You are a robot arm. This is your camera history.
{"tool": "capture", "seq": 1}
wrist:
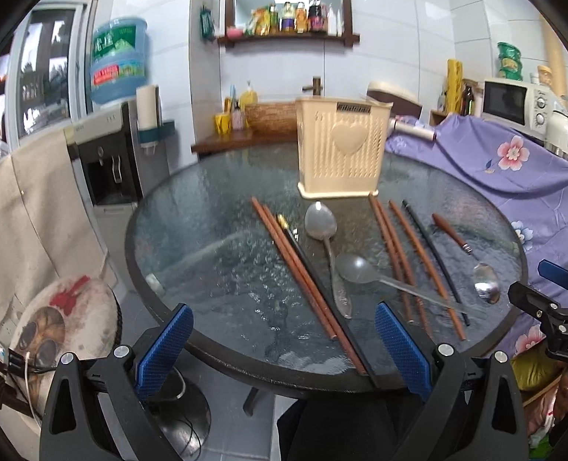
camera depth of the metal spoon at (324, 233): 25.6 cm
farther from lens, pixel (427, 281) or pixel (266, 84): Pixel (266, 84)
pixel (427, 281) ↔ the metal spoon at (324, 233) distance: 12.7 cm
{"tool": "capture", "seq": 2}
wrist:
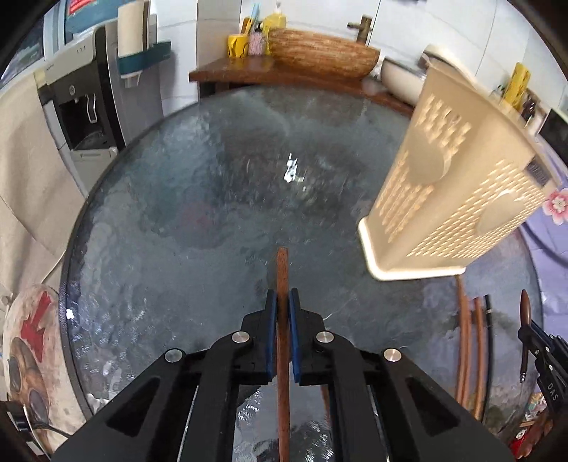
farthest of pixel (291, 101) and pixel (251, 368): Pixel (291, 101)
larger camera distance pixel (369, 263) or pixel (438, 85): Pixel (369, 263)
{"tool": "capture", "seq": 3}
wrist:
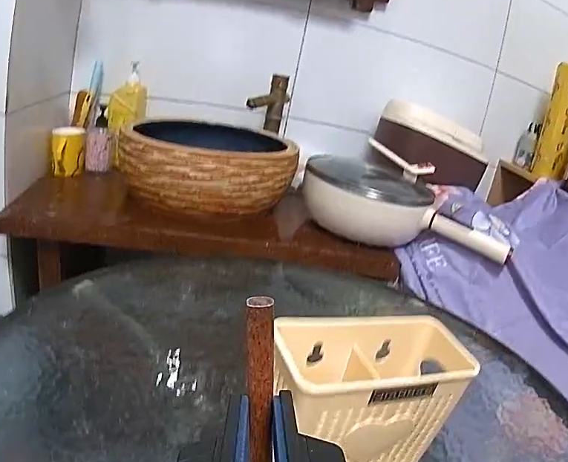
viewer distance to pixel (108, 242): 78.1 cm
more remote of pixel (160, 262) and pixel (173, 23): Pixel (173, 23)
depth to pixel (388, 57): 118.3 cm
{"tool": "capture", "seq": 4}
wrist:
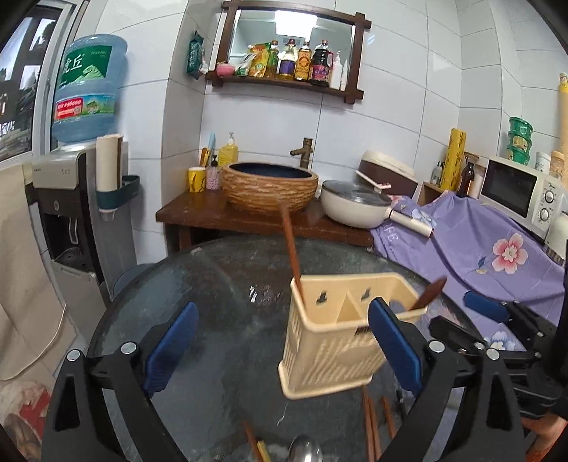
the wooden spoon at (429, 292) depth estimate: 19.1 cm
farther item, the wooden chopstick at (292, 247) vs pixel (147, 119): Pixel (147, 119)
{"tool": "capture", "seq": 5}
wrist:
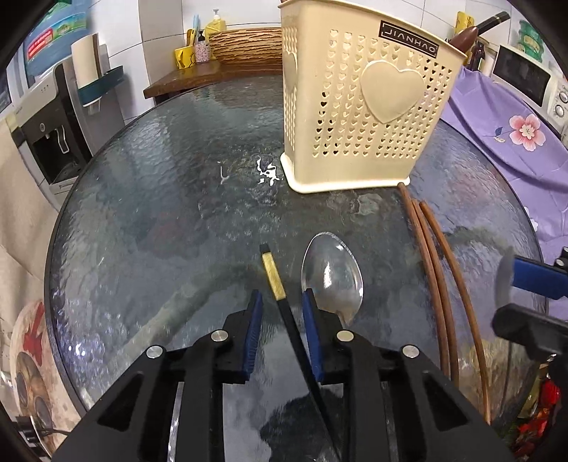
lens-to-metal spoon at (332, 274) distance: 12.4 cm
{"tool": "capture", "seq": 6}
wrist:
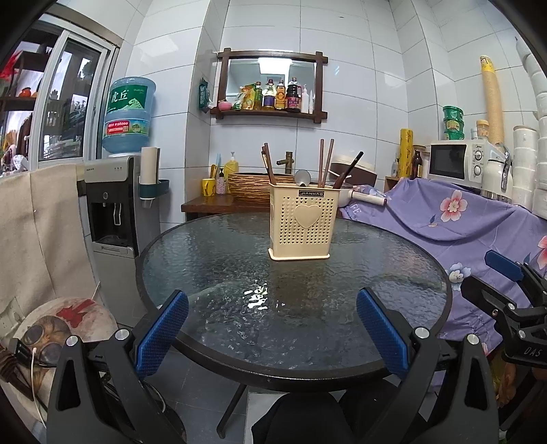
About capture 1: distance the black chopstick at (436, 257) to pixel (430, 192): 24.2 cm
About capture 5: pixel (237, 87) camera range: 38.1 cm
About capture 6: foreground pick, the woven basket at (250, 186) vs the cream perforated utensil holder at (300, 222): The cream perforated utensil holder
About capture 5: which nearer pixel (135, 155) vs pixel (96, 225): Pixel (96, 225)
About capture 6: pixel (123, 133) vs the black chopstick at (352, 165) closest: The black chopstick at (352, 165)
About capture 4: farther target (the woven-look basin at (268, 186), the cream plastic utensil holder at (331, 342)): The woven-look basin
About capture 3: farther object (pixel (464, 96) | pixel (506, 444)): Pixel (464, 96)
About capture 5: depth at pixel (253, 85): 38.9 cm
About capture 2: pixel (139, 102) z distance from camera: 49.5 cm
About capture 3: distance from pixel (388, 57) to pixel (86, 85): 81.5 cm
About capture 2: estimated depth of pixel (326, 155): 25.5 cm
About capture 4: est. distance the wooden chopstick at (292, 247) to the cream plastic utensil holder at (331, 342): 9.6 cm
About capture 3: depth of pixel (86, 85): 109.0 cm
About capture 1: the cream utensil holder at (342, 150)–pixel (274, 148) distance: 40.3 cm
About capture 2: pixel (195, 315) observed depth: 13.4 cm
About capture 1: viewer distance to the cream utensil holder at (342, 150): 31.2 cm
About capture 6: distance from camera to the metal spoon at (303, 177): 44.7 cm
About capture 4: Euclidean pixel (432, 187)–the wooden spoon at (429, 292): 116.0 cm
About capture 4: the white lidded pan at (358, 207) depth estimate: 73.7 cm
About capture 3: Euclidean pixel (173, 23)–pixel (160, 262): 71.1 cm
